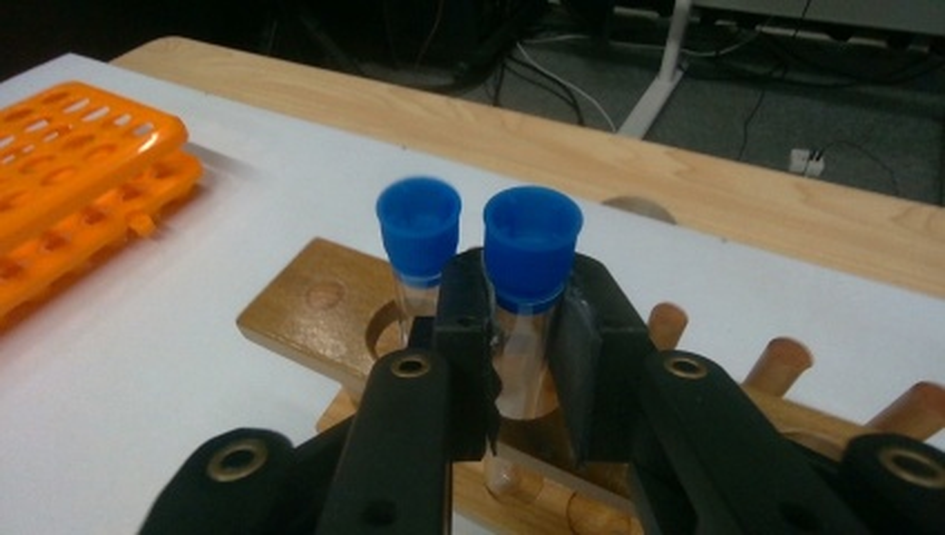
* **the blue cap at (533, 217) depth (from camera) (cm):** 7.8
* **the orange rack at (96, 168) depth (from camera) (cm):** 24.8
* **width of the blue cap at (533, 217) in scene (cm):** 1.4
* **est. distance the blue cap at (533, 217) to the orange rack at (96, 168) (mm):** 269
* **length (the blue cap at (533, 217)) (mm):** 20
